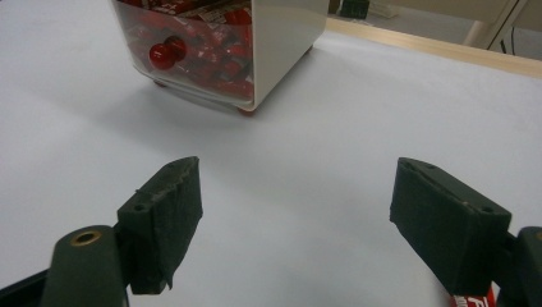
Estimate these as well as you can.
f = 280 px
<question>How far is the surface at (171,256) from the surface at (517,279)?</question>
<answer>roughly 8.2 centimeters</answer>
<question>How far is the surface at (483,146) from the surface at (224,111)?</question>
<answer>roughly 20.9 centimeters</answer>
<question>How far is the surface at (393,293) from the surface at (326,106)?</question>
<answer>roughly 15.3 centimeters</answer>
